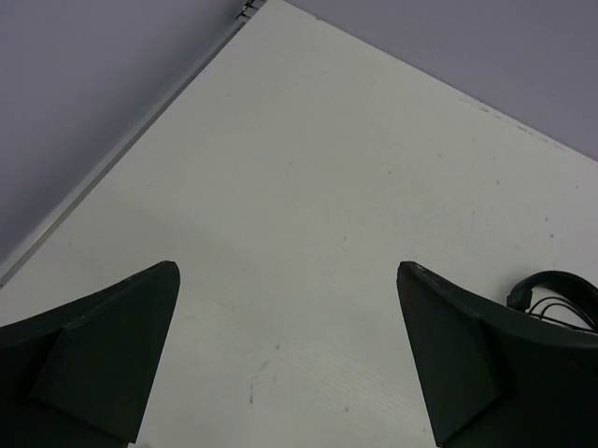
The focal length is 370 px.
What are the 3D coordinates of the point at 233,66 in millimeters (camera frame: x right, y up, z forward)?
(-100, 237, 531)

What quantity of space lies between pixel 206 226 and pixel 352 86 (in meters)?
0.32

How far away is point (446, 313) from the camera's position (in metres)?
0.10

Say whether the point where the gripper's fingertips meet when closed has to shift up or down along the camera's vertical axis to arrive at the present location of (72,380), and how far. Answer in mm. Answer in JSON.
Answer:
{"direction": "down", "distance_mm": 18}

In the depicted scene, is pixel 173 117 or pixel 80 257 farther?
pixel 173 117

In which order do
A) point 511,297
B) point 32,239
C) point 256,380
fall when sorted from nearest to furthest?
point 256,380 < point 32,239 < point 511,297

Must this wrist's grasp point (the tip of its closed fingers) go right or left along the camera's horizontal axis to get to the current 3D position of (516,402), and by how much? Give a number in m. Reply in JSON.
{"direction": "right", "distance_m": 0.047}

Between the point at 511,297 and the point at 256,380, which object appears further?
the point at 511,297

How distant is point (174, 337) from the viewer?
35.8 centimetres

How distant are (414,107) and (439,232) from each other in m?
0.22

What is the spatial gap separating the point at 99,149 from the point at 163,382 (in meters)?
0.28

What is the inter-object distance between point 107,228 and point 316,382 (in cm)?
27.4

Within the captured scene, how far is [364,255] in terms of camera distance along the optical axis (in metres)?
0.44

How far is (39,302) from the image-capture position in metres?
0.35

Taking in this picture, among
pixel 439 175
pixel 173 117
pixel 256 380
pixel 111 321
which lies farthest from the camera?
pixel 439 175

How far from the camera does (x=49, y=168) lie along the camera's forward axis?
0.39 meters

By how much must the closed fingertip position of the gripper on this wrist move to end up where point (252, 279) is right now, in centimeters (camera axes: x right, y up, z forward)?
(-4.7, -3.9, 25.0)

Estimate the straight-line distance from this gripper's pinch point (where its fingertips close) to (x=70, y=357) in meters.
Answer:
0.08

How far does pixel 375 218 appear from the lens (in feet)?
1.53

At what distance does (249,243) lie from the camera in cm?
41.7

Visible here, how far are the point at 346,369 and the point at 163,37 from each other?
0.47 m

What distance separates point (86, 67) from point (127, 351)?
1.239 ft

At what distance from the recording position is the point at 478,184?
0.53 m

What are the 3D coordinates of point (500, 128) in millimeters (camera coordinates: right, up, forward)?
(323, 163, 588)

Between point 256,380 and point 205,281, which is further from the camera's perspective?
point 205,281

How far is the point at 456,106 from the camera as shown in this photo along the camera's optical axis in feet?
1.93

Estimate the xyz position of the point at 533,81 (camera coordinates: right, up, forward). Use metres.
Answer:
(0.364, 0.230, 0.564)
